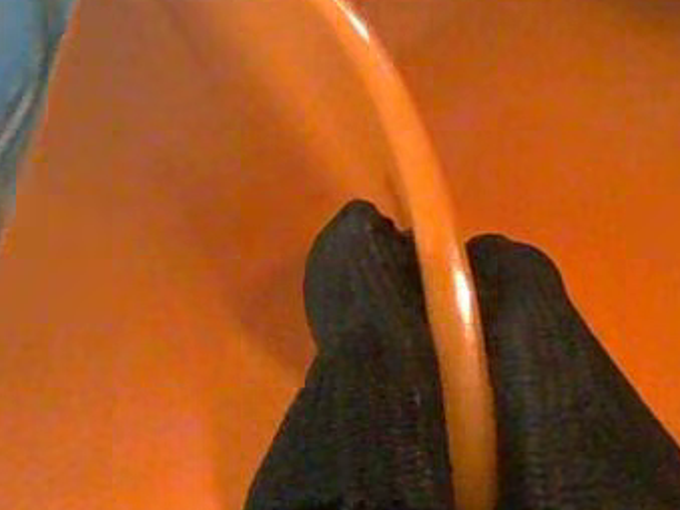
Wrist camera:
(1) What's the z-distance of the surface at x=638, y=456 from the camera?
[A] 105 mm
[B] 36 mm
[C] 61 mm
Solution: C
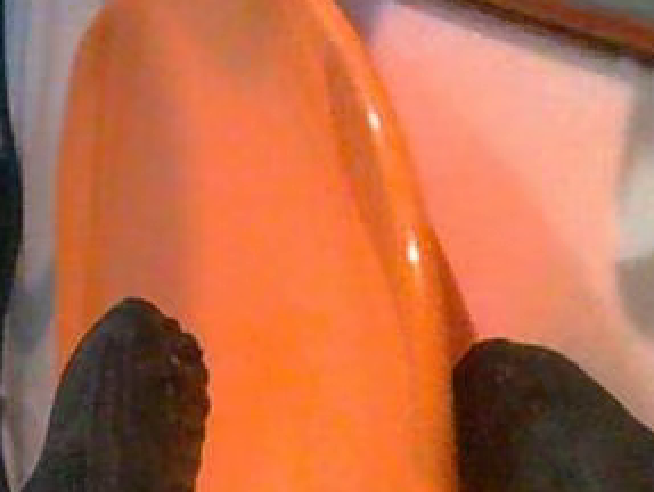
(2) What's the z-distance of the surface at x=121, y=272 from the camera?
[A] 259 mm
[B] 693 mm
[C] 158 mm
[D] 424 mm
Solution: A
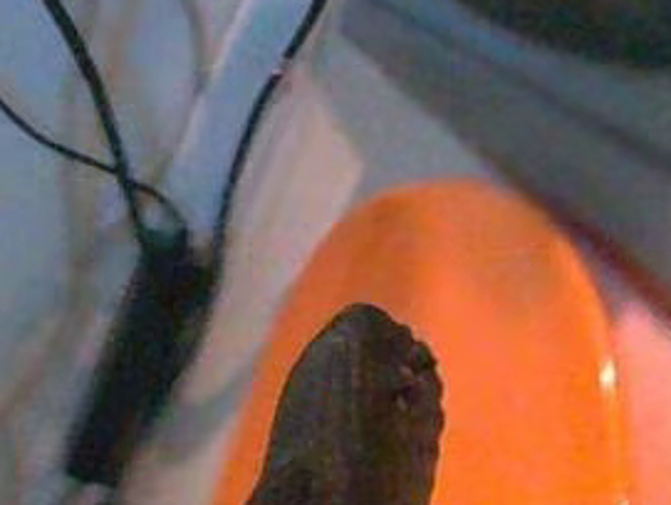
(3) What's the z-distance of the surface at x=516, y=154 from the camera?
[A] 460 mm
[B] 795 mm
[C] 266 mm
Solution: C
